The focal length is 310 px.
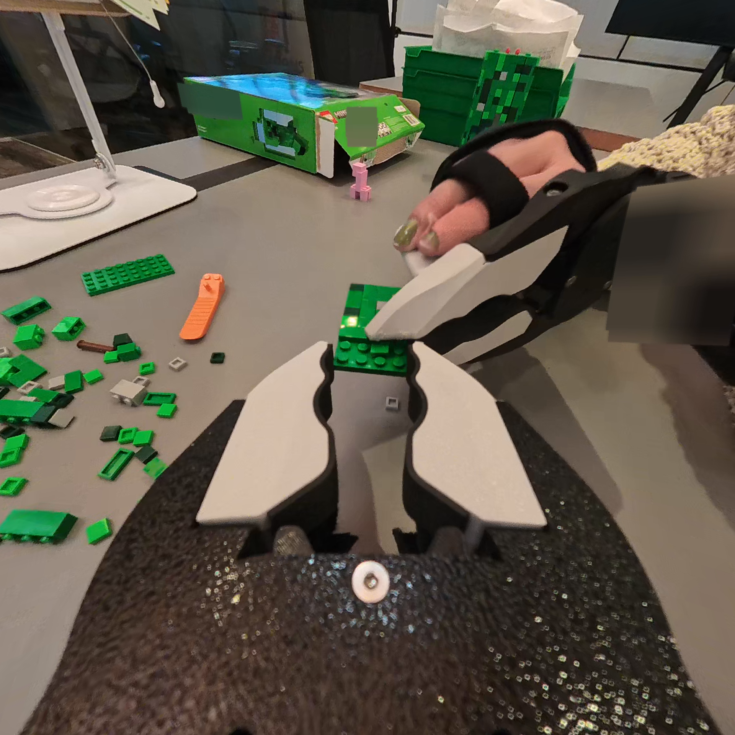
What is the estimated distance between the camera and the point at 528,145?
15.4 centimetres

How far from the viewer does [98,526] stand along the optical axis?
0.462 ft

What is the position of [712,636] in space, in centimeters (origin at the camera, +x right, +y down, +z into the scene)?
(15.0, 11.7, 13.4)

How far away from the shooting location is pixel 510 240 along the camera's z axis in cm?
11.7

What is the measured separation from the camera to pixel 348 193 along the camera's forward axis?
1.402ft

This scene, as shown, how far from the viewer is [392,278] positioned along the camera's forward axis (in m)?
0.298

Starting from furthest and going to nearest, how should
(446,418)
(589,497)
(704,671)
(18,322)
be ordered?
(18,322), (704,671), (446,418), (589,497)

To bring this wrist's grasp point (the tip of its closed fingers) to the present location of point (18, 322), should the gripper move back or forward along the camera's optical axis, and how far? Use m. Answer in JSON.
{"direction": "forward", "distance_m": 0.076}

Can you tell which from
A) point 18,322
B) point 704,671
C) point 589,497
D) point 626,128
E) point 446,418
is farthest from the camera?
point 626,128

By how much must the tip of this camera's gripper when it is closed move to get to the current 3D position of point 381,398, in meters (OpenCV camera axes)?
(0.009, 0.029, 0.061)

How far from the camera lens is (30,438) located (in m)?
0.168

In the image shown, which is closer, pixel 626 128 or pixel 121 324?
pixel 121 324

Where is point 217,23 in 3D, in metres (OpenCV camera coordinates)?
(-1.376, -3.161, 2.831)

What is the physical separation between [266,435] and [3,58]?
4237mm

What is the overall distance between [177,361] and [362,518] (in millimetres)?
159

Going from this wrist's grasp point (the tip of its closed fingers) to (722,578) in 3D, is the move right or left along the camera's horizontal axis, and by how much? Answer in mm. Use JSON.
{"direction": "right", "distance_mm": 171}

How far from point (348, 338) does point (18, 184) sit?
0.505m

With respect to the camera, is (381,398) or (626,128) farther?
(626,128)

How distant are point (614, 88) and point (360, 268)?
166.8 centimetres

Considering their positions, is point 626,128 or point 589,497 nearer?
point 589,497

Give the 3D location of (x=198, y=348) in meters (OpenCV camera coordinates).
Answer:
(-0.121, -0.014, 0.221)

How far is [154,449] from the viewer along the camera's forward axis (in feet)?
0.547

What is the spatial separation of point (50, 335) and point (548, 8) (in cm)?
74.9

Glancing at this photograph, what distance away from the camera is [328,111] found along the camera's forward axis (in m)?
0.418

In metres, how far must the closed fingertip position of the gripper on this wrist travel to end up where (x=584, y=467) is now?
0.150

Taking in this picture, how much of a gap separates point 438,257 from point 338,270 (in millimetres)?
177

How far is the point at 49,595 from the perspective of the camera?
126 mm
